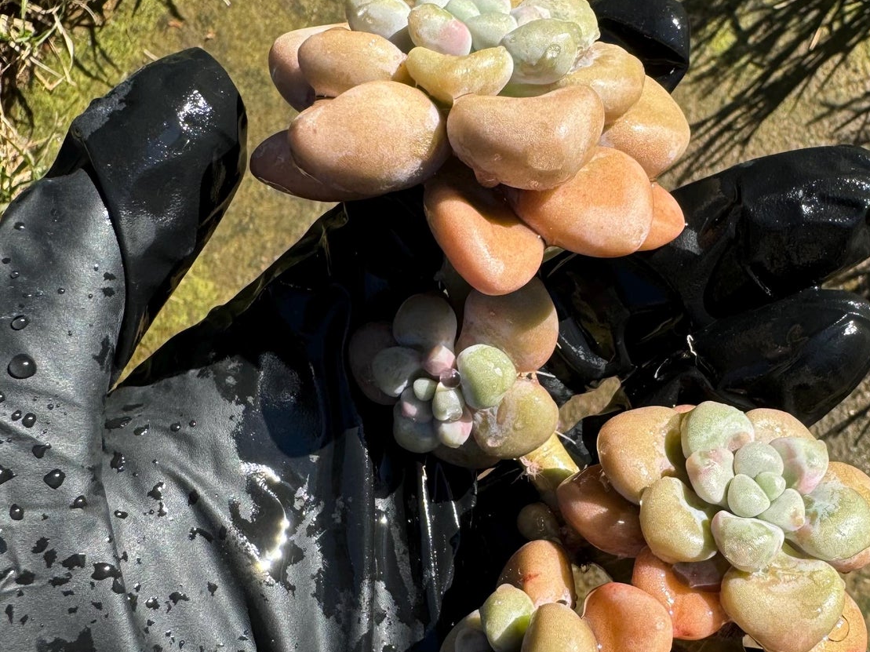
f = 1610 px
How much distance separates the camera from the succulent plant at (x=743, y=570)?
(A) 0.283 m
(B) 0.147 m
(A) 0.283 m
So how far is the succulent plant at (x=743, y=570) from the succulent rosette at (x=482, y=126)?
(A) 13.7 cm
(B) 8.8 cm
(B) 8.8 cm
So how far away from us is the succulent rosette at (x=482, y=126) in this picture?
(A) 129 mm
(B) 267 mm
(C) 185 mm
(B) 267 mm
